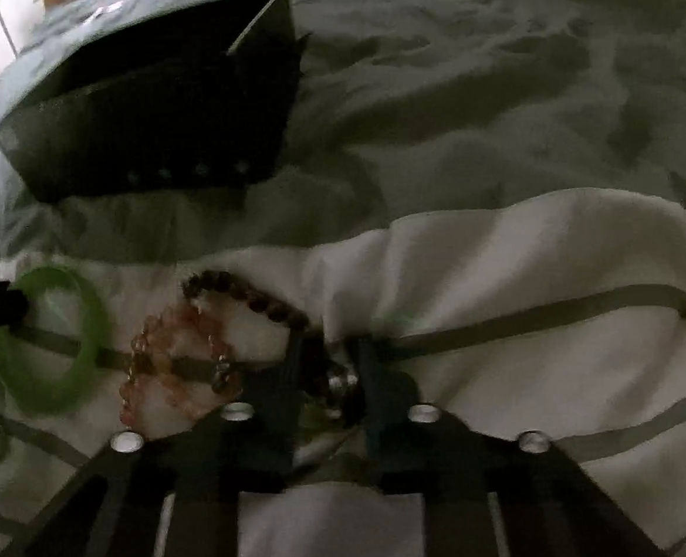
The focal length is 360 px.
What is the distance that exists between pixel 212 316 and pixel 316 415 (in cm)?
5.6

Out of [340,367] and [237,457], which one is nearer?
[237,457]

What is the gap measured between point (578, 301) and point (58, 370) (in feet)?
0.716

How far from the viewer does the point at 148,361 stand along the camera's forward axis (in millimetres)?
128

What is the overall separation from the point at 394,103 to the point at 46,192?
0.694 ft

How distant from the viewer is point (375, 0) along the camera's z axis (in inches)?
9.53

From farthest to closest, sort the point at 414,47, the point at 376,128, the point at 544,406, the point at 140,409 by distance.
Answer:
1. the point at 414,47
2. the point at 376,128
3. the point at 140,409
4. the point at 544,406

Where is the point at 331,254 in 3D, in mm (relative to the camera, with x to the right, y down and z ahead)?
(-4, -9, 132)

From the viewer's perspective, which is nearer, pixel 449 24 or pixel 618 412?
pixel 618 412

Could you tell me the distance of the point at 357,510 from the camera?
9.3 cm

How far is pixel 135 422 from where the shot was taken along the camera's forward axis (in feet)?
0.384

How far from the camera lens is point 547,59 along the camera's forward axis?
173 mm

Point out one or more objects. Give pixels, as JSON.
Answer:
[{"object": "pink beaded bracelet", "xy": [163, 365]}, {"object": "dark brown beaded bracelet", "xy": [239, 292]}]

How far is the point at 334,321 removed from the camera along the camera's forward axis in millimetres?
121

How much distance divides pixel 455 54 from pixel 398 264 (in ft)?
0.540

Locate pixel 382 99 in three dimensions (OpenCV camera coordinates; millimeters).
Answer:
(20, -86, 160)

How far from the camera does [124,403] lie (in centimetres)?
12.0

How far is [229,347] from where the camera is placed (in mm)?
128
